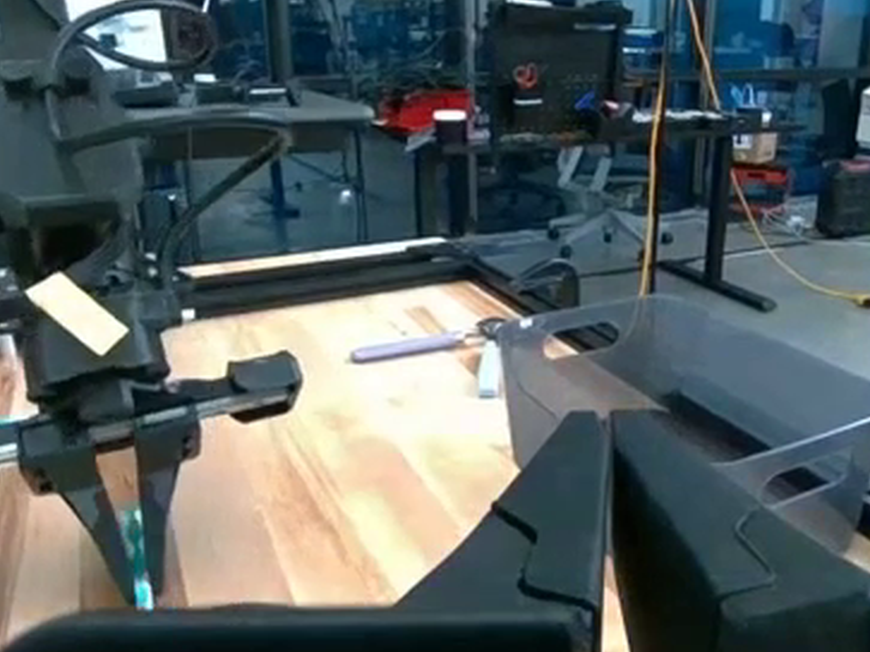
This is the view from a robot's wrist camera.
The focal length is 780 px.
lateral correction for the bin located at (787, 418): 13.8 cm right
remaining stroke from the fingertips to the bin located at (787, 418): 30.8 cm
